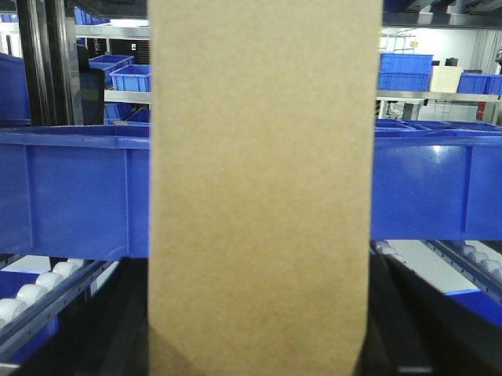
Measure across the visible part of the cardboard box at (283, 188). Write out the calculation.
Physical size ≈ 4.7 cm
Edges: (150, 188), (371, 188)
Size in pixels = 371 - 150 = 221 px
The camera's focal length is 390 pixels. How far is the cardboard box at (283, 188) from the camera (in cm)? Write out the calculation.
Distance = focal length * physical size / size in pixels = 390 * 4.7 / 221 = 8.3 cm
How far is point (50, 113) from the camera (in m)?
0.732
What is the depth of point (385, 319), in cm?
8.1
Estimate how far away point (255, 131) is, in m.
0.081
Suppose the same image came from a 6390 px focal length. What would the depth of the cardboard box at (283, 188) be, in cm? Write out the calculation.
Distance = focal length * physical size / size in pixels = 6390 * 4.7 / 221 = 135.9 cm
